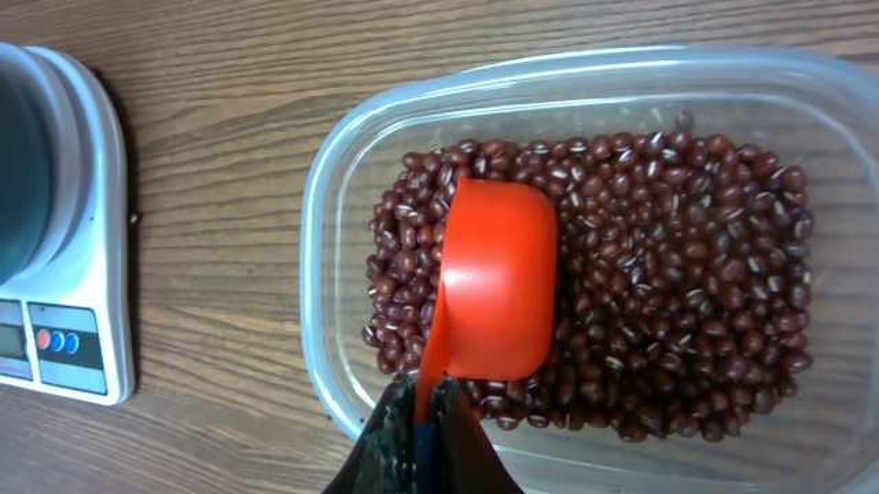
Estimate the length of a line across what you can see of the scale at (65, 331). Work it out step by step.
Real span: about 21.4 cm
Edge pixels: (67, 55), (67, 397)
Apparent span = 397 - 55 = 342 px
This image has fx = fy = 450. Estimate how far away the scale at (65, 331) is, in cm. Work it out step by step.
Distance from the camera = focal length * real span / apparent span = 450 * 21.4 / 342 = 28.2 cm
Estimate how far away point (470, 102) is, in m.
0.128
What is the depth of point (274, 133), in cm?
24.0
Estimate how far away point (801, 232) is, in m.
0.124
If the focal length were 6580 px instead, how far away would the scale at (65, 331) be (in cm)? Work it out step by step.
Distance from the camera = focal length * real span / apparent span = 6580 * 21.4 / 342 = 411.7 cm
